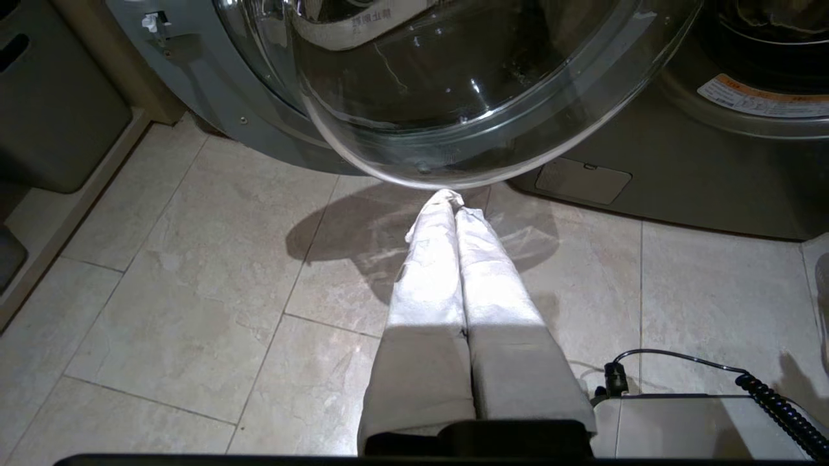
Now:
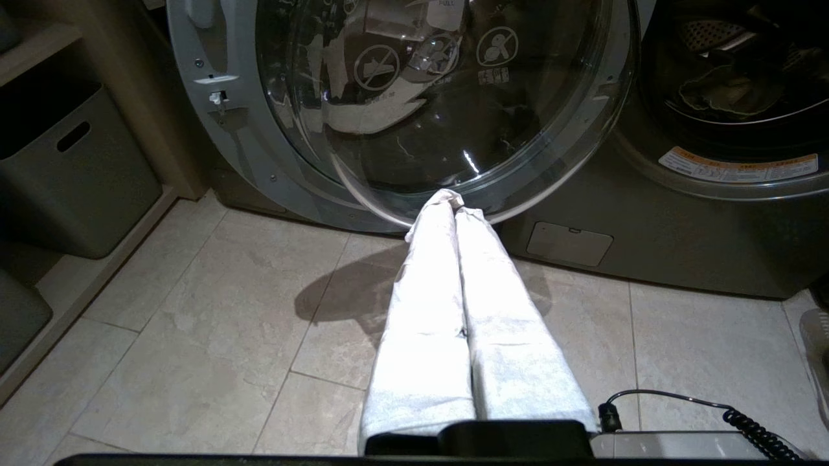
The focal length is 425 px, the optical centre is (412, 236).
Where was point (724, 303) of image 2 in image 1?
[740, 244]
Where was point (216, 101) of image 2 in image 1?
[151, 27]
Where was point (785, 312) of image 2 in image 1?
[803, 254]
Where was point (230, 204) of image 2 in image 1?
[210, 130]
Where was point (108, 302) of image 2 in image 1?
[87, 240]
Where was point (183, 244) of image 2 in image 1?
[162, 175]
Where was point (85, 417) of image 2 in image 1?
[77, 359]
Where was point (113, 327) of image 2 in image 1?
[95, 266]
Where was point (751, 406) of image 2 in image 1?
[754, 351]
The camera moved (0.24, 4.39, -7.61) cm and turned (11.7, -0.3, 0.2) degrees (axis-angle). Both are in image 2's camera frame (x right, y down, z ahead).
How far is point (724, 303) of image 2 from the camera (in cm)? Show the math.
In image 1: (740, 244)
Lens distortion: small
Corrected for the turn = (740, 244) rotated by (-11.7, 0.3, -0.2) degrees = (752, 331)
Shift in x = 752 - 724 = 28 px
Pixels from centre = 752 - 412 = 340 px
Depth = (focal length × move right - pixels from centre × move ahead) / shift = (425 × 0.24 - 340 × (-7.61)) / 28 = (102 - (-2587.4)) / 28 = 2689.4 / 28 = 96.0 cm
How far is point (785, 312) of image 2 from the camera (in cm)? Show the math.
In image 1: (803, 254)
Lens distortion: small
Corrected for the turn = (803, 254) rotated by (-11.7, 0.3, -0.2) degrees = (819, 342)
Shift in x = 819 - 785 = 34 px
Pixels from centre = 819 - 412 = 407 px
Depth = (focal length × move right - pixels from centre × move ahead) / shift = (425 × 0.24 - 407 × (-7.61)) / 34 = (102 - (-3097.27)) / 34 = 3199.27 / 34 = 94.1 cm
